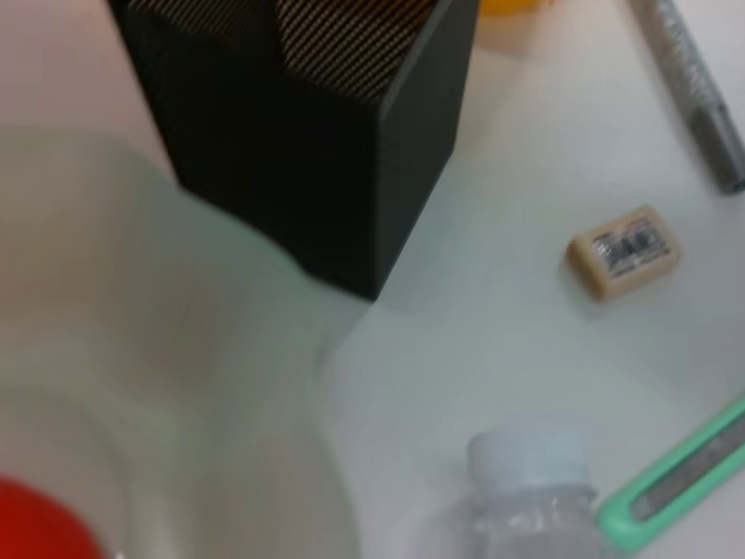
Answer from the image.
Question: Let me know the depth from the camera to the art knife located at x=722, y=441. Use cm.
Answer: 25.0 centimetres

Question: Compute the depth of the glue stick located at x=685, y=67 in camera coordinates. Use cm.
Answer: 31.0 centimetres

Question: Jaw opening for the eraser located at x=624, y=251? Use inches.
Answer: 0.9 inches

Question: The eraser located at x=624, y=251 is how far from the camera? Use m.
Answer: 0.271 metres

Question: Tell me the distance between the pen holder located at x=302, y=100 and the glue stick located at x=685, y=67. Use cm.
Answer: 18.5 centimetres

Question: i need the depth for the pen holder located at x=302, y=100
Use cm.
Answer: 18.5 centimetres

